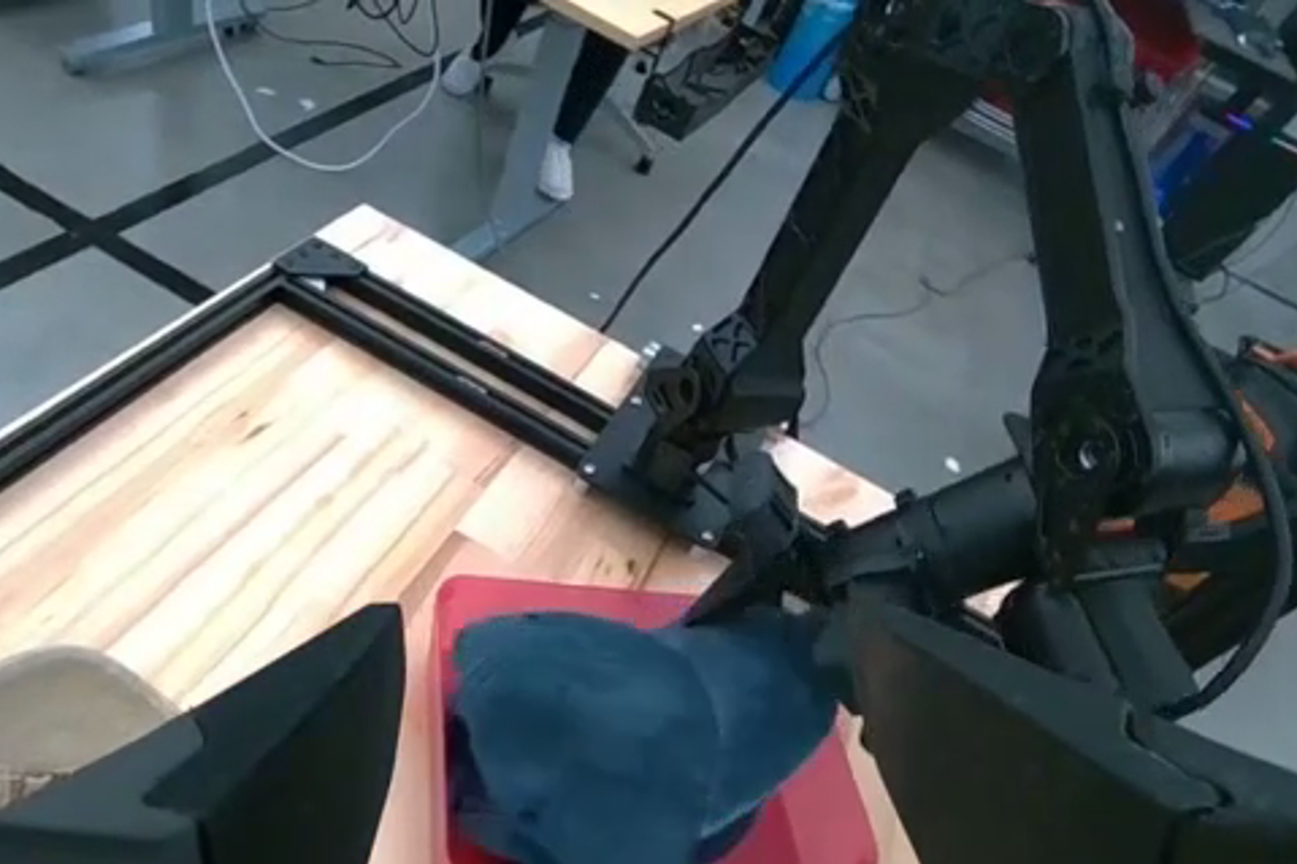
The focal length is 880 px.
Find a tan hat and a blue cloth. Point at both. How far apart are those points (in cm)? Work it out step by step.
Tan hat: pixel (52, 705), depth ~ 46.7 cm
Blue cloth: pixel (637, 732), depth ~ 43.1 cm
Gap in the image plane ~ 31.0 cm
Depth gap = 46.7 - 43.1 = 3.6 cm
Straight-line distance = sqrt(gap in the image plane**2 + depth gap**2) = sqrt(31.0**2 + 3.6**2) = 31.2 cm
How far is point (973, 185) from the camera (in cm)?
403.5
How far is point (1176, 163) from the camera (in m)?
3.54
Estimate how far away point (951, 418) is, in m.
2.65
